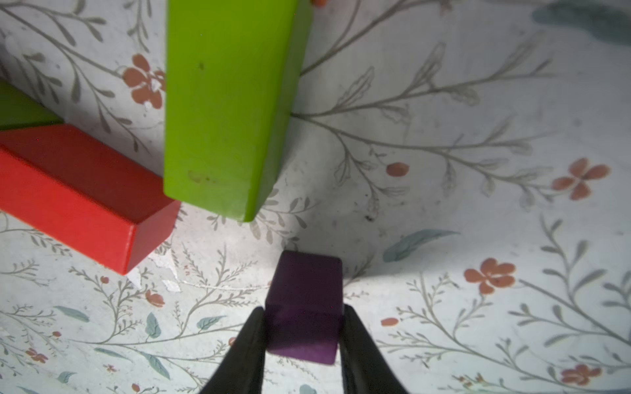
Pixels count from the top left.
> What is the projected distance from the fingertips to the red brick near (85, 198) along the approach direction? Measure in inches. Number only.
0.3
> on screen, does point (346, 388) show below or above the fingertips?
below
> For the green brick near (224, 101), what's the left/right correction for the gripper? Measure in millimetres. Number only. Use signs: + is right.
-22
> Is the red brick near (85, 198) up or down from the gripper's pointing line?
up
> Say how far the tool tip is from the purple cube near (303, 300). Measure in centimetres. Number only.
1.9
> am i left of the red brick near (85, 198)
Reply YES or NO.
NO
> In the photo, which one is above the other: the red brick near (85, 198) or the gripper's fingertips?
the red brick near (85, 198)
